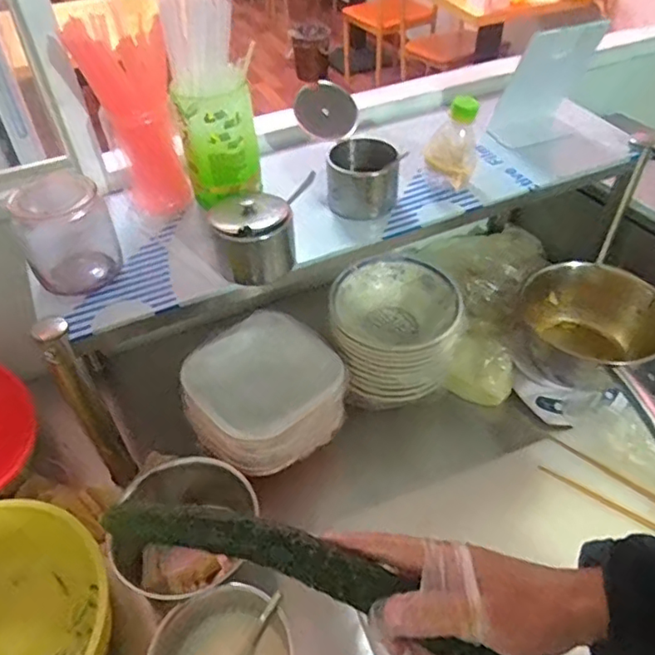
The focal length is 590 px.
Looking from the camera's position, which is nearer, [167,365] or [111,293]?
[111,293]

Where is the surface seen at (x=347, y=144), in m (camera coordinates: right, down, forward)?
(0.023, -0.214, 0.686)

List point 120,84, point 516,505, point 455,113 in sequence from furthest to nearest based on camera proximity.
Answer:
1. point 516,505
2. point 455,113
3. point 120,84

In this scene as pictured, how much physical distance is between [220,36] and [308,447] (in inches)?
18.59

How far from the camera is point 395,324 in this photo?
31.56 inches

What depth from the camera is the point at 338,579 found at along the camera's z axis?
360 mm

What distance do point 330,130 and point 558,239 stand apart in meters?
0.528

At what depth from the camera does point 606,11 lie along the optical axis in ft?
6.362

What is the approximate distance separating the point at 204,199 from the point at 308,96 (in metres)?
0.179

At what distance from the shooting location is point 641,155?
76.8 cm

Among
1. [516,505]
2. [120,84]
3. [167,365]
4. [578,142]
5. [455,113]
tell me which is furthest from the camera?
[167,365]

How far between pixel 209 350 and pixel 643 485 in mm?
574

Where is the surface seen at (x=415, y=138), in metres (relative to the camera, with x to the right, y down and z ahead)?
(0.117, -0.253, 0.784)

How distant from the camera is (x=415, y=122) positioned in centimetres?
80.2

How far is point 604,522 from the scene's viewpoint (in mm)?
703

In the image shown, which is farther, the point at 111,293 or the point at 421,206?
the point at 421,206

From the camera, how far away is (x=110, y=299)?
59.9 cm

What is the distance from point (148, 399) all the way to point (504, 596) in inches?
34.54

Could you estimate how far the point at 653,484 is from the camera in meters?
0.727

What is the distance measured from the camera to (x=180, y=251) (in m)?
0.653

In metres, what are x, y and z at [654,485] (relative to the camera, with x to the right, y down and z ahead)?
(0.405, 0.195, 0.726)

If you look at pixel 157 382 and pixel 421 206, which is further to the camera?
pixel 157 382

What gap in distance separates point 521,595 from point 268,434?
1.264ft
